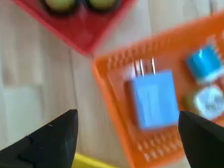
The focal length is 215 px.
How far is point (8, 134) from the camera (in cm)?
23.4
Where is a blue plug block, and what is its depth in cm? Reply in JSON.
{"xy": [154, 101], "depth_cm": 22.2}
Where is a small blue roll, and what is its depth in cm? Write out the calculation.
Position in the image: (202, 62)
Edges: (197, 50), (214, 80)
Span in pixels = √((214 − 197)² + (80 − 50)²) = 34 px
Actual span ≈ 3.6 cm
Distance = focal length × actual span / span in pixels = 215 × 3.6 / 34 = 22.8 cm
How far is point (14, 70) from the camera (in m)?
0.238
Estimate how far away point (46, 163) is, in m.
0.067
